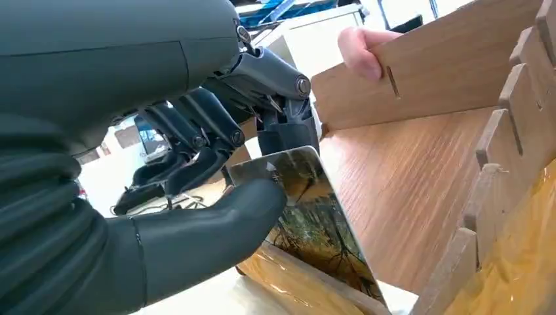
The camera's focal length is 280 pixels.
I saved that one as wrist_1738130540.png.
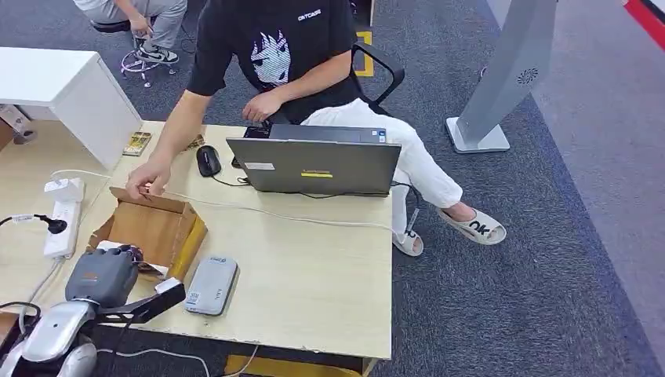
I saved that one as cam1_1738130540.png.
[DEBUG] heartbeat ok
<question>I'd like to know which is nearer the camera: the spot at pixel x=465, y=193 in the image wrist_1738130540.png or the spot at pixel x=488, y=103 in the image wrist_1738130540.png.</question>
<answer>Pretty sure it's the spot at pixel x=465, y=193 in the image wrist_1738130540.png.</answer>
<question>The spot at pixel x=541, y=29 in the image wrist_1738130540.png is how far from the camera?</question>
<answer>About 12.0 cm.</answer>
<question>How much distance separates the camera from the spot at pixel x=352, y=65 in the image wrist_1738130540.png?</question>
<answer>Somewhere near 23.3 cm.</answer>
